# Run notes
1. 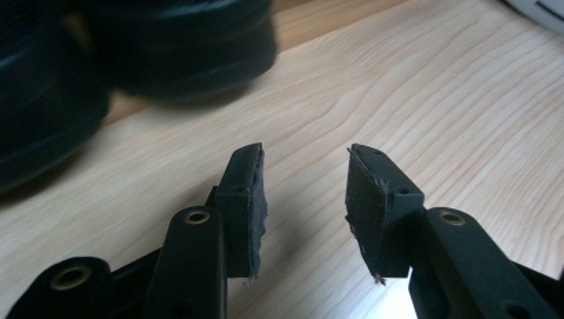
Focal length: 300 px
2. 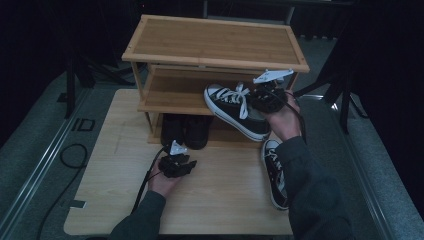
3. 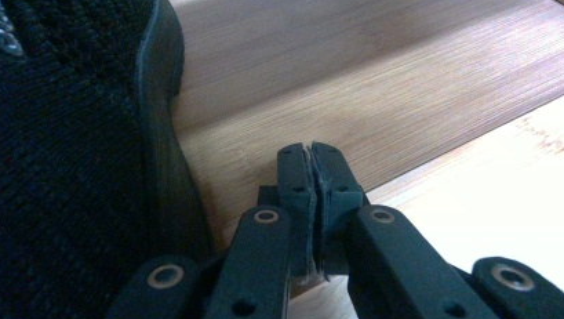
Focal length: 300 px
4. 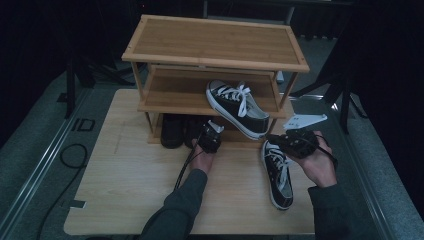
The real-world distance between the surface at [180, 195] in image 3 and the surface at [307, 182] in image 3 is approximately 41 millimeters.
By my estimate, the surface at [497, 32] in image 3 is 159 millimeters from the camera.
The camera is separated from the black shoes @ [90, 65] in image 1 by 113 millimeters.
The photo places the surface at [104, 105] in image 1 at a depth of 115 millimeters.
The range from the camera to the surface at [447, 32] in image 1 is 213 millimeters.
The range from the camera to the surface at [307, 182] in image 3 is 81 millimeters.
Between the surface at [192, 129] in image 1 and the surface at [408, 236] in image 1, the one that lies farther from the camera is the surface at [192, 129] in image 1.
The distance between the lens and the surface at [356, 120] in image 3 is 133 millimeters.
